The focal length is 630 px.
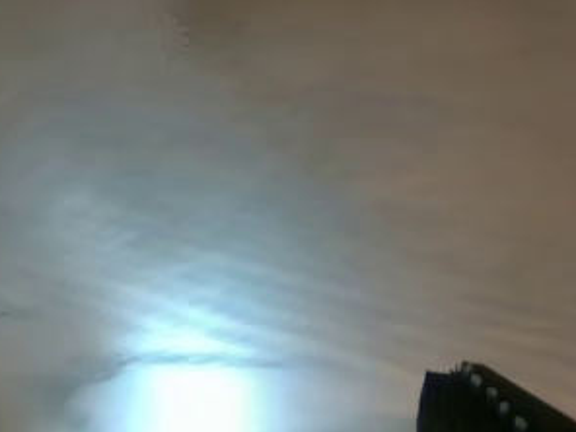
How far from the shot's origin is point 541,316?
0.853 feet

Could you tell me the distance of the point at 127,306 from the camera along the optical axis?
0.240 meters

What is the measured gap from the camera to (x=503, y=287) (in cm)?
25.4

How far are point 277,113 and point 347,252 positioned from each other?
59 mm

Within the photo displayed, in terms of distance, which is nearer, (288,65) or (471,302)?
(288,65)

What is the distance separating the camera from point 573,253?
0.253 meters

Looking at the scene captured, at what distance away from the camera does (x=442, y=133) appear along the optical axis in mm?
232

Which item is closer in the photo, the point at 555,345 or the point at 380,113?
the point at 380,113

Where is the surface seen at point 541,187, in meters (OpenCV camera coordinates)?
(0.090, -0.011, 0.243)

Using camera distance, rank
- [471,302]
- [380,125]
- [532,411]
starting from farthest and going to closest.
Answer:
[471,302]
[380,125]
[532,411]

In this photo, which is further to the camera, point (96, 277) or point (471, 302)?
point (471, 302)

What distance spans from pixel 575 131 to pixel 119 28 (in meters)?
0.164

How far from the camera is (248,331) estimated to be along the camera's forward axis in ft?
0.816

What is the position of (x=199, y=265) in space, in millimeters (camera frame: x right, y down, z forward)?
(-34, 19, 238)

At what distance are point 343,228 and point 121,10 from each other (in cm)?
11.1

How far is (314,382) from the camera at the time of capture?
25.9cm

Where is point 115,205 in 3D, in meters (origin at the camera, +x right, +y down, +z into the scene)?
(-0.064, -0.004, 0.227)

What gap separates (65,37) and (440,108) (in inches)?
5.23

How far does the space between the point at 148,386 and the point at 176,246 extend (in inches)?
2.41

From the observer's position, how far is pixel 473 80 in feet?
0.746

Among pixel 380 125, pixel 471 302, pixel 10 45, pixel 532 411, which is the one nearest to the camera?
pixel 532 411

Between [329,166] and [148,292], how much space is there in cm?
8.3

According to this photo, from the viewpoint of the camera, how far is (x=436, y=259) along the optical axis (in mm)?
247
